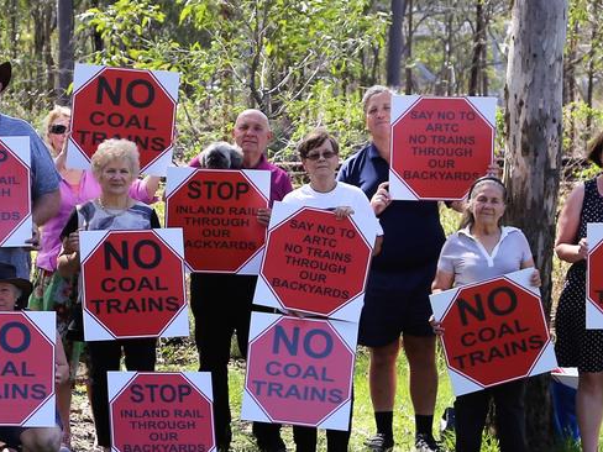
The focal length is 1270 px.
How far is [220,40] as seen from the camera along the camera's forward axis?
1128cm

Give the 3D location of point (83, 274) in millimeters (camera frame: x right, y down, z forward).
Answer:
(-1090, 244, 6336)

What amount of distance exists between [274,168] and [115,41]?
202 inches

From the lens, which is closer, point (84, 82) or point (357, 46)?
point (84, 82)

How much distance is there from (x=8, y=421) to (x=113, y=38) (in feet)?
20.7

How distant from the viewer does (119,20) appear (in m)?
11.6

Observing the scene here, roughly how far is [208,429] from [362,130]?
6.29 meters

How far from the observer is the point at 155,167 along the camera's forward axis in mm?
6944

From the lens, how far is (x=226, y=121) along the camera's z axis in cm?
1174

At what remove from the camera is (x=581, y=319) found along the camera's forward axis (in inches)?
269

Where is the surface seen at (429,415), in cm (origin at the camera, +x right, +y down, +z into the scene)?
(75, 111, 744)

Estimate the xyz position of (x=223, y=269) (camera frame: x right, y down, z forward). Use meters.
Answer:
(-0.43, 0.24, 6.92)

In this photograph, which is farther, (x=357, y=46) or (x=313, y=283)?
(x=357, y=46)

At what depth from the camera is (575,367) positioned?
6975mm

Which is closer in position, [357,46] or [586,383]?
[586,383]

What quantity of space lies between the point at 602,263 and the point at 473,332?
2.49 ft

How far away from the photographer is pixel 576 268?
685cm

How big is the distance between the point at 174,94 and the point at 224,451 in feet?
6.78

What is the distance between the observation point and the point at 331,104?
1193 centimetres

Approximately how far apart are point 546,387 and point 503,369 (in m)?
0.97

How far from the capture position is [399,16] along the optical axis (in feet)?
92.4
